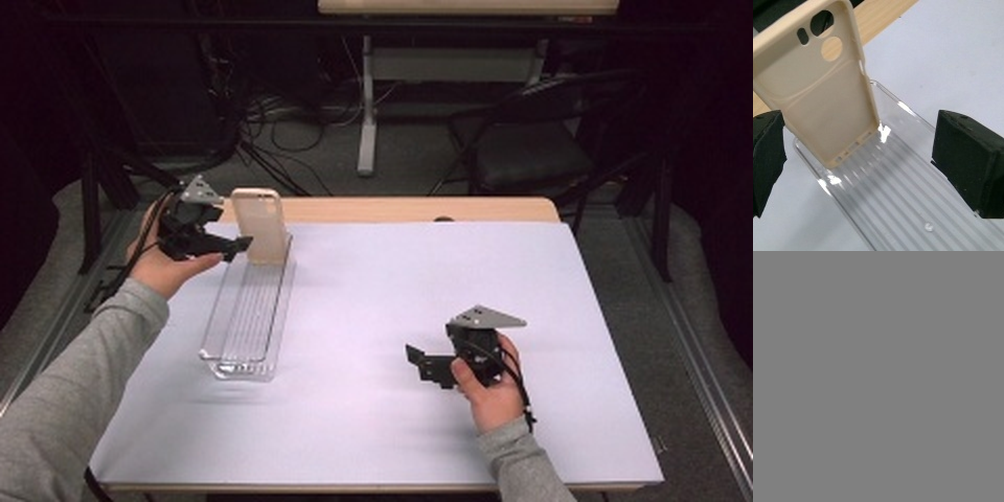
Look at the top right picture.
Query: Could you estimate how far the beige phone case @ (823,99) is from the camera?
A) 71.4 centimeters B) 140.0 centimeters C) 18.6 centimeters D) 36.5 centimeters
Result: C
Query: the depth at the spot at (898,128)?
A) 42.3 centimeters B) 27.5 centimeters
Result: B
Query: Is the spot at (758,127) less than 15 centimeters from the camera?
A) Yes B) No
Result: A
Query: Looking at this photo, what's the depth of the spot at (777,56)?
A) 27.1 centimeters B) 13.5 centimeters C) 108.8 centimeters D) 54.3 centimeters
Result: B
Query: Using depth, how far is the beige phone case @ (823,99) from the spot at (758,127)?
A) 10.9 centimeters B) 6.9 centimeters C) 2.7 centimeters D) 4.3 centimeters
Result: A
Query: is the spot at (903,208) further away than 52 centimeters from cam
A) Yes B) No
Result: B
